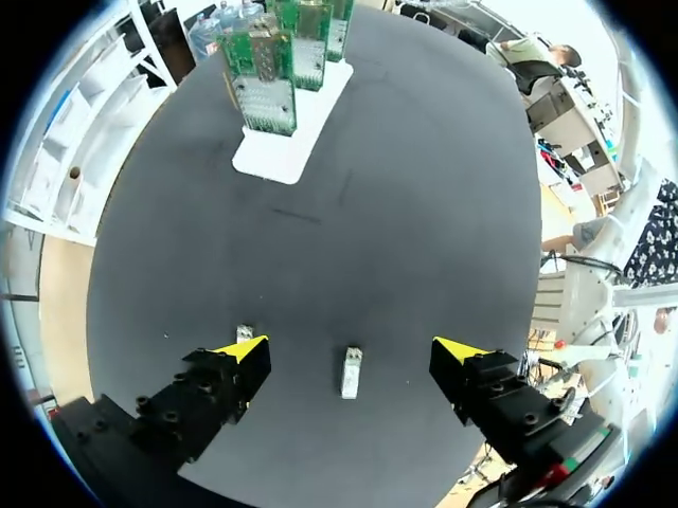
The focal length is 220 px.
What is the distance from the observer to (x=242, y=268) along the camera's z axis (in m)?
0.207

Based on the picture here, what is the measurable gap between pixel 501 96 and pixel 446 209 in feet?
1.284

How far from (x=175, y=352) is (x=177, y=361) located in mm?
10

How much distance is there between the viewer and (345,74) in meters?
0.251

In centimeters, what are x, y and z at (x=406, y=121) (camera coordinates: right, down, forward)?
(7.8, -18.9, 25.7)

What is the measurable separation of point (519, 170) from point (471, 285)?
0.804 ft

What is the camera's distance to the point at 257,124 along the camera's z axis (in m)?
0.176

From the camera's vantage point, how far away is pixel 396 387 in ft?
0.707

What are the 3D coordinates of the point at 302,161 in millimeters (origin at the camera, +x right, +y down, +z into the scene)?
(-52, -107, 225)

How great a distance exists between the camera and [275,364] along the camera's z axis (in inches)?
7.88

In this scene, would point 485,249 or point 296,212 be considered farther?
point 485,249

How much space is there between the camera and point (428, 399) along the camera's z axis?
21.8 centimetres

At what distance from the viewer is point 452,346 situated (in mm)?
87

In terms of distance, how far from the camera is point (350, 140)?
0.241 m

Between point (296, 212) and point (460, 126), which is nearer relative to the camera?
point (296, 212)

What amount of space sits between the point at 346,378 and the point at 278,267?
0.131m

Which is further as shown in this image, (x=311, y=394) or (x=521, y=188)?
(x=521, y=188)
